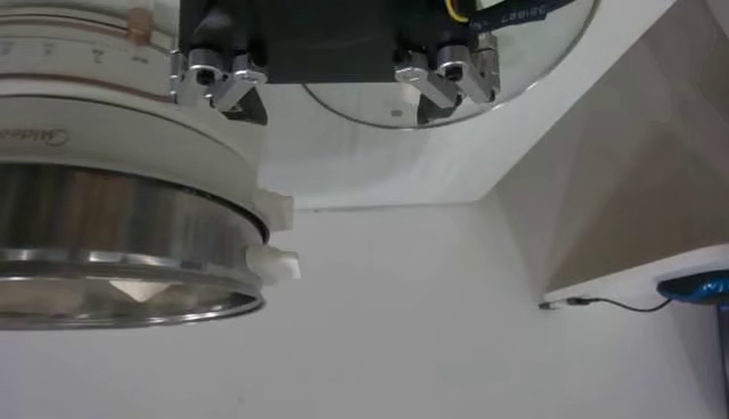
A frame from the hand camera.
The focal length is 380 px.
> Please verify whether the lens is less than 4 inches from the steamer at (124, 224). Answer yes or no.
no
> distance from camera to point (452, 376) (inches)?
25.3
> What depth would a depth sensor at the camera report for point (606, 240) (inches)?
30.0
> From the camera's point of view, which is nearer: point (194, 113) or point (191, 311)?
point (194, 113)
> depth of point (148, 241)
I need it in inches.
9.7
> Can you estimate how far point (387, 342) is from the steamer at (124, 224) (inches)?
20.1
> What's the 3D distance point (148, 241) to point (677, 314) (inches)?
36.1
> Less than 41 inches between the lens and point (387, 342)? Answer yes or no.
yes
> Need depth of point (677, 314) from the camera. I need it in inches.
28.5
